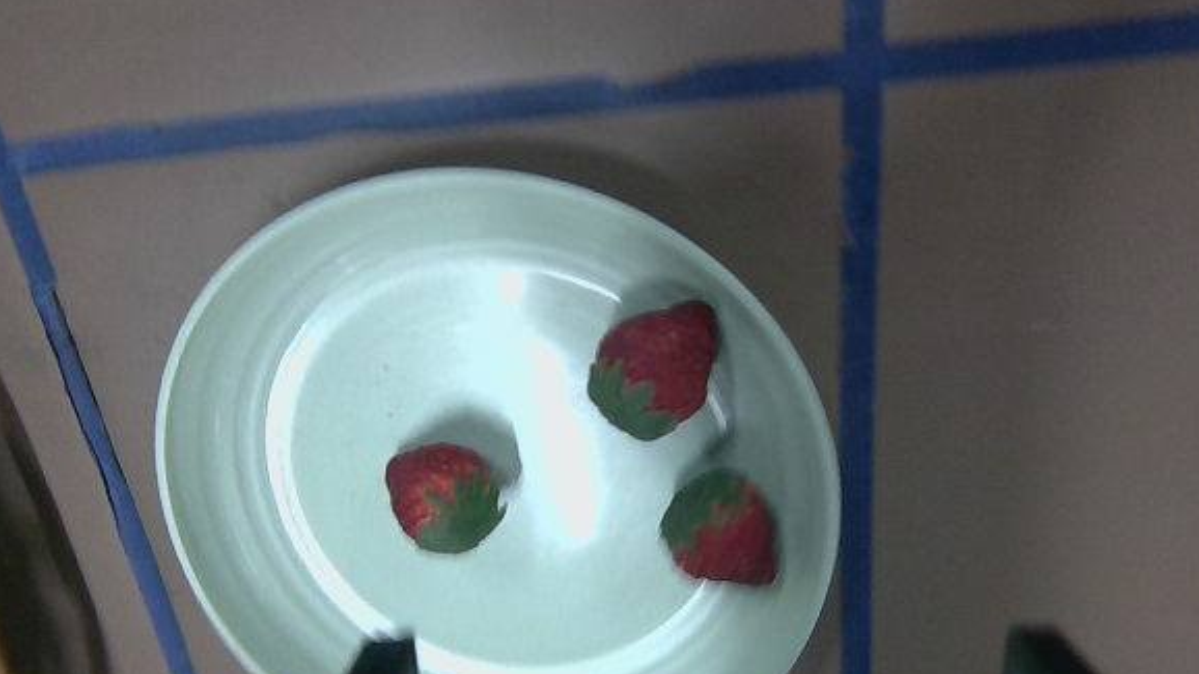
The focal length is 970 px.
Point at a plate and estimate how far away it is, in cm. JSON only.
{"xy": [411, 307], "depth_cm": 26.5}
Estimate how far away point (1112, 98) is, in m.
0.231
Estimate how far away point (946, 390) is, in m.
0.267
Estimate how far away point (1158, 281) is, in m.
0.249
